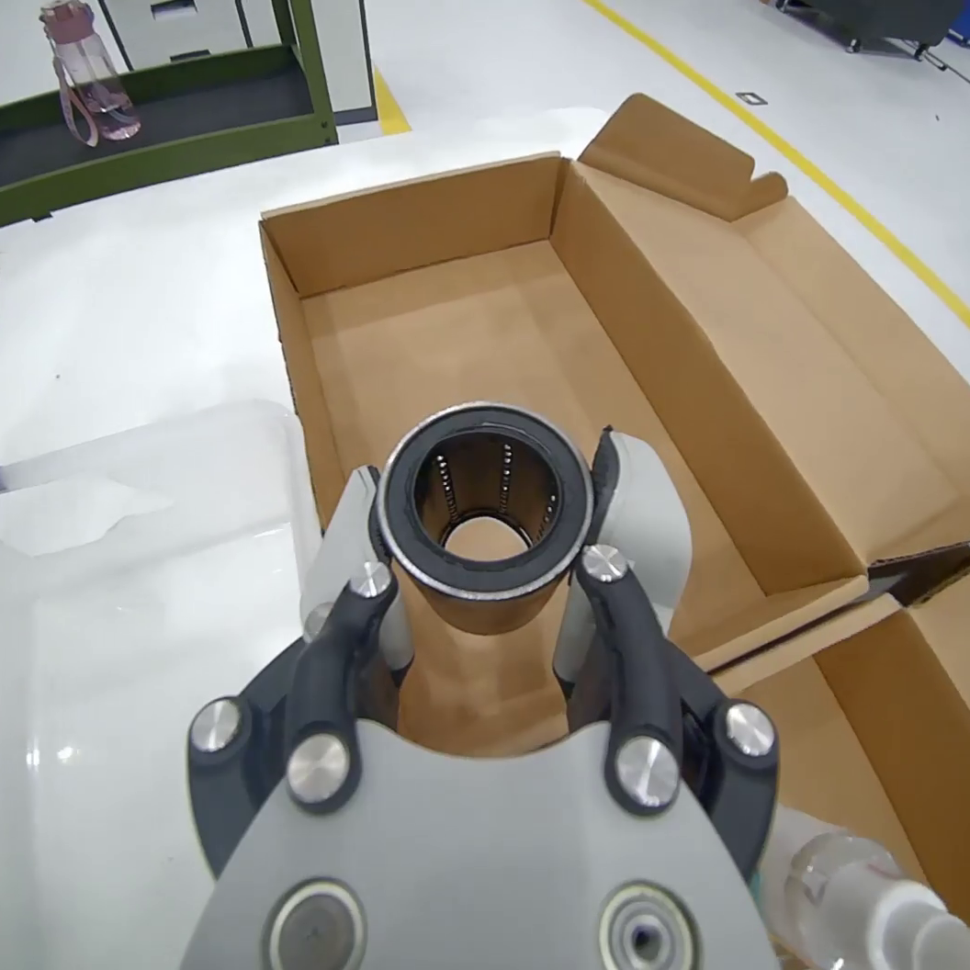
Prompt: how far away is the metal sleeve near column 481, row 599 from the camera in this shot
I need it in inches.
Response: 4

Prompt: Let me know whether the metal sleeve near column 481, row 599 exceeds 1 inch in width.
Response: yep

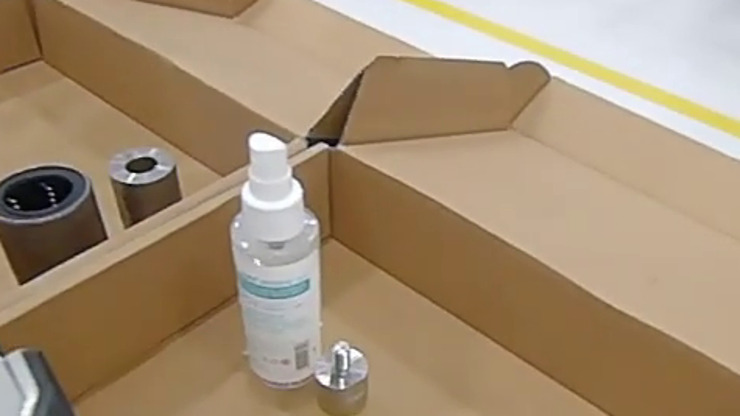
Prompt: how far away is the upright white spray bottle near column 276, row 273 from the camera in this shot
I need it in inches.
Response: 14

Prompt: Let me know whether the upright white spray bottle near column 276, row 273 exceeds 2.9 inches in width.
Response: nope

